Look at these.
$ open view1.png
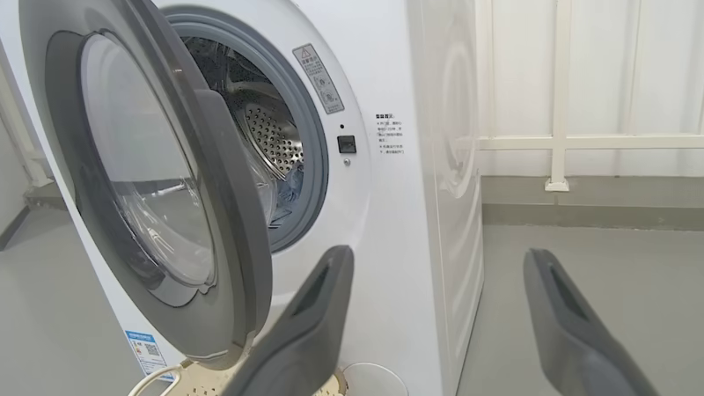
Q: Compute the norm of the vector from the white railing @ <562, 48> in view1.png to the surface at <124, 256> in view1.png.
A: The distance is about 41.0 inches.
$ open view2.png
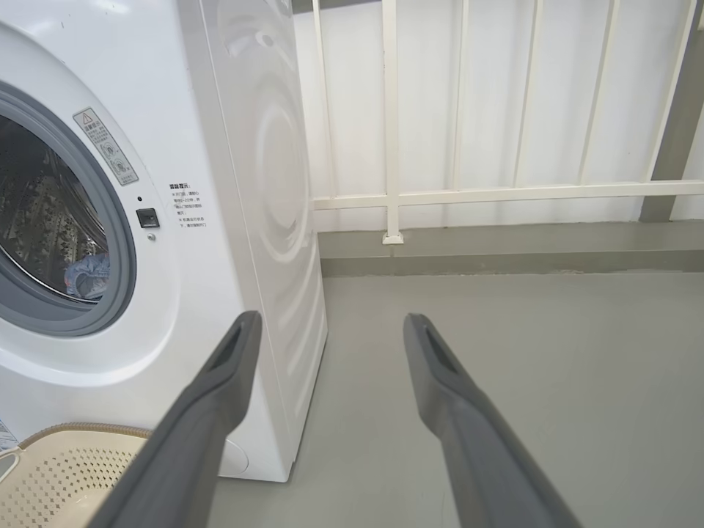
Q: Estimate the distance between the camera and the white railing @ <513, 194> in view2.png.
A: Roughly 45.2 inches.
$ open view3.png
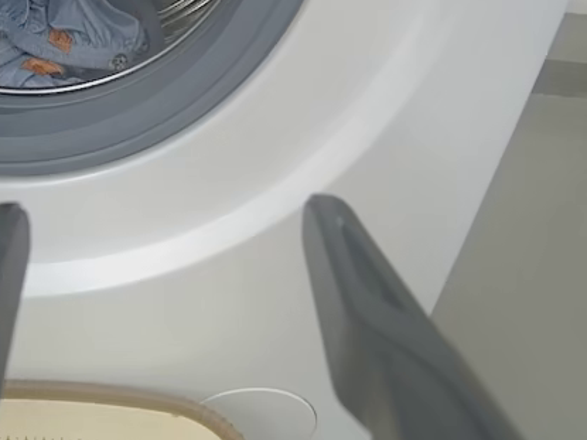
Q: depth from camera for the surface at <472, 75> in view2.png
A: Maybe 41.2 inches.
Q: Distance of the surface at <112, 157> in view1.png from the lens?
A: About 25.8 inches from the camera.
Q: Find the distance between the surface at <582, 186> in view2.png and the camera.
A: That's 44.4 inches.
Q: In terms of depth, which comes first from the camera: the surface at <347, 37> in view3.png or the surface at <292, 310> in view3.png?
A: The surface at <347, 37> in view3.png.
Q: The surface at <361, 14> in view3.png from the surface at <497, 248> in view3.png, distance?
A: Roughly 25.0 inches.
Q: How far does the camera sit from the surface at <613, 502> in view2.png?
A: 20.2 inches.
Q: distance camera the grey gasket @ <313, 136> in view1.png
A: The depth is 20.7 inches.
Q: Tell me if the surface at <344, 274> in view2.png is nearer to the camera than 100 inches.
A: yes
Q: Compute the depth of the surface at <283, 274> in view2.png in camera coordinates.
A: It's about 21.0 inches away.
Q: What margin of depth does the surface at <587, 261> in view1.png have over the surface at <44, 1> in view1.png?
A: Approximately 20.0 inches.
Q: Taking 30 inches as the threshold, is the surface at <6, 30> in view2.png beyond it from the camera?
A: no
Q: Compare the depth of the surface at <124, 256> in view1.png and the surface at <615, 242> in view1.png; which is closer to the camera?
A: The surface at <124, 256> in view1.png is closer to the camera.
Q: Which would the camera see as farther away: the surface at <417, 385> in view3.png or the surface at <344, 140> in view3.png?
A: The surface at <344, 140> in view3.png is further.
